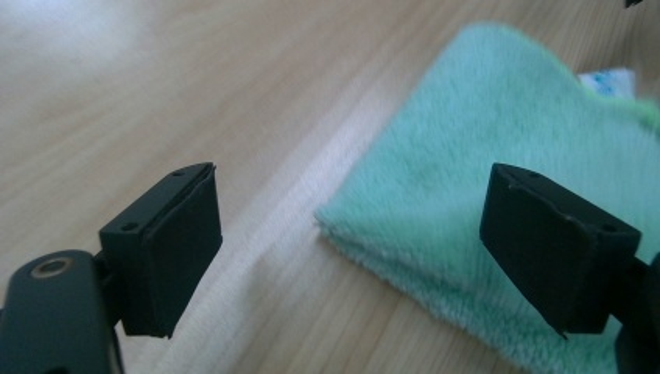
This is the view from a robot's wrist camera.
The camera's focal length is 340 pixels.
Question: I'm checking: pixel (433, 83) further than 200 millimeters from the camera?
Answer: No.

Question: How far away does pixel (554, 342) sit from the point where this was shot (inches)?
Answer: 3.8 inches.

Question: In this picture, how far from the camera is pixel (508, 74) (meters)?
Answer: 0.145 meters.

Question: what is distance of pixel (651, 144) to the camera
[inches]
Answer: 5.1 inches.

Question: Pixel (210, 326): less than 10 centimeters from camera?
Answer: No.

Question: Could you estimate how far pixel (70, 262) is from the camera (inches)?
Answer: 2.7 inches.

